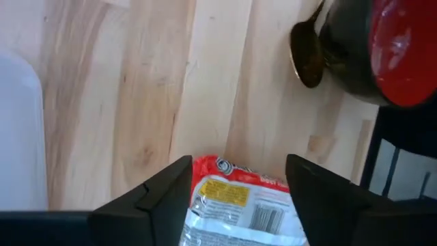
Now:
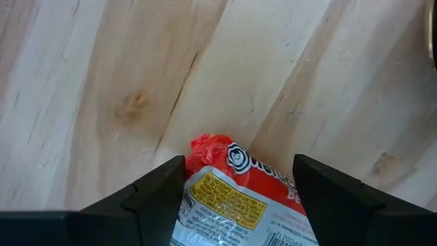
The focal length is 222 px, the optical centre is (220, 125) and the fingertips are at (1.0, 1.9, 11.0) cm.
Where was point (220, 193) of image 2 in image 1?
[220, 189]
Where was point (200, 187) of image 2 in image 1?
[206, 189]
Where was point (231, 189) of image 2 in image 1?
[226, 185]
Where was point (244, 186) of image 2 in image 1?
[233, 181]
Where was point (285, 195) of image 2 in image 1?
[259, 180]
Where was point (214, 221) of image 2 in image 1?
[220, 208]
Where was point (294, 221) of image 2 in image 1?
[268, 194]
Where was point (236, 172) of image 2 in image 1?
[226, 174]
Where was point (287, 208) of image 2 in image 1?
[261, 187]
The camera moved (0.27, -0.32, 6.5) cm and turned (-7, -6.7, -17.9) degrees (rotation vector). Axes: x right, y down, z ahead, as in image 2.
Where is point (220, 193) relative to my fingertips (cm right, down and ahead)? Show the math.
Same point in image 1: (220, 189)
Lens distortion: small
Corrected for the turn = (220, 189) rotated by (7, 6.7, 17.9) degrees = (230, 162)
Parallax in y = 162 - 193 = -31 px
Pixels from centre = 162 - 125 = 37 px
Depth = (focal length * move down - pixels from centre * move ahead) / parallax = (222 * (-0.32) - 37 * 6.5) / (-31) = (-71.04 - 240.5) / (-31) = -311.54 / (-31) = 10.0 cm
Right of the camera = (x - centre x) * depth / focal length = (220 - 220) * 10.0 / 222 = 0.0 cm
Down from the camera = (y - centre y) * depth / focal length = (193 - 125) * 10.0 / 222 = 3.1 cm
Offset = (right, down, depth) - fingertips = (0.0, 3.1, 10.0) - (1.0, 1.9, 11.0) = (-1.0, 1.2, -1.0) cm
Would closing now pinch that exact spot? yes
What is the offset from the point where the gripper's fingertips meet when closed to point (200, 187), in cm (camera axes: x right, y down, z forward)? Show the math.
Same point in image 1: (206, 189)
Lens distortion: small
Corrected for the turn = (206, 189) rotated by (7, 6.7, 17.9) degrees = (217, 157)
Parallax in y = 157 - 187 = -30 px
Pixels from centre = 157 - 125 = 32 px
Depth = (focal length * move down - pixels from centre * move ahead) / parallax = (222 * (-0.32) - 32 * 6.5) / (-30) = (-71.04 - 208) / (-30) = -279.04 / (-30) = 9.3 cm
Right of the camera = (x - centre x) * depth / focal length = (200 - 220) * 9.3 / 222 = -0.8 cm
Down from the camera = (y - centre y) * depth / focal length = (187 - 125) * 9.3 / 222 = 2.6 cm
Offset = (right, down, depth) - fingertips = (-0.8, 2.6, 9.3) - (1.0, 1.9, 11.0) = (-1.8, 0.7, -1.7) cm
Would closing now pinch that exact spot? yes
